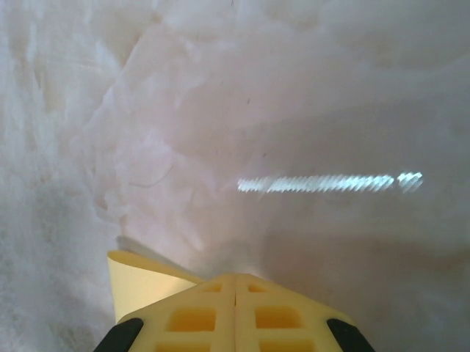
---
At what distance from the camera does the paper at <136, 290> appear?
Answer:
About 13.8 cm.
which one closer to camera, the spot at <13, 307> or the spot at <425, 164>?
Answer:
The spot at <425, 164>.
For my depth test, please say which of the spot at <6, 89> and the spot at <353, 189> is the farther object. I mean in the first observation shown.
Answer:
The spot at <6, 89>.
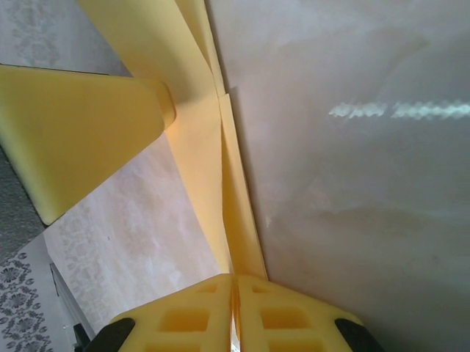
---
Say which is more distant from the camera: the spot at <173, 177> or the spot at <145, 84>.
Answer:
The spot at <173, 177>.
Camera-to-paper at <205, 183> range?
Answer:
About 9.8 cm.
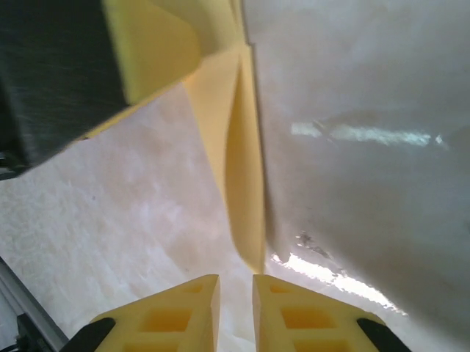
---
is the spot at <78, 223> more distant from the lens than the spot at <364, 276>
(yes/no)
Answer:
Yes.
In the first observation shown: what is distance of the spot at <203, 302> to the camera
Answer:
About 7.0 cm.
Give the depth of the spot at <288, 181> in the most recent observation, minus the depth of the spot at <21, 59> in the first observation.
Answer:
-8.8 cm.
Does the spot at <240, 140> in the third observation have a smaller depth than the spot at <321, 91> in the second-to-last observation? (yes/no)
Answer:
No.
